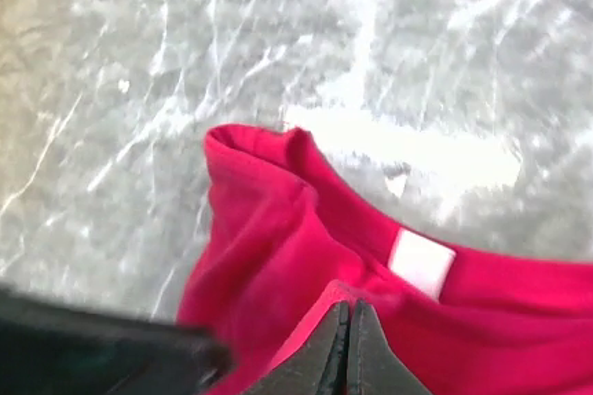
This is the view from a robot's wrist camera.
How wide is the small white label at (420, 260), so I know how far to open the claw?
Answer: Approximately 2.7 centimeters.
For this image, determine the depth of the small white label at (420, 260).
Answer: Approximately 24.3 centimeters.
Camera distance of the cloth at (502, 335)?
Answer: Approximately 22.9 centimeters.
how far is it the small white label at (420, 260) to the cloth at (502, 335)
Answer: Approximately 4.8 centimeters.
